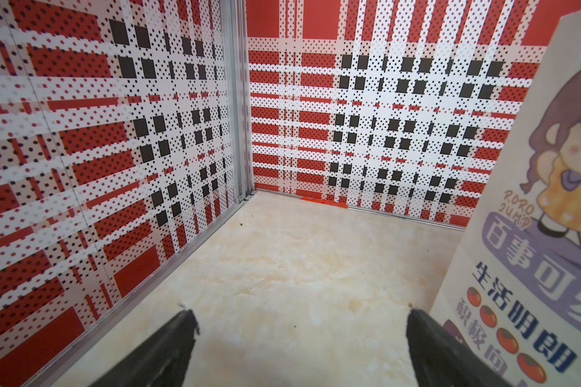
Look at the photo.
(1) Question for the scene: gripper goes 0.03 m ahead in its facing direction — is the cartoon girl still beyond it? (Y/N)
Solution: Y
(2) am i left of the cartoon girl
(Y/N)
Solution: Y
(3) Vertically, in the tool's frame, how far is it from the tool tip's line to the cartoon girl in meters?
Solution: up by 0.050 m
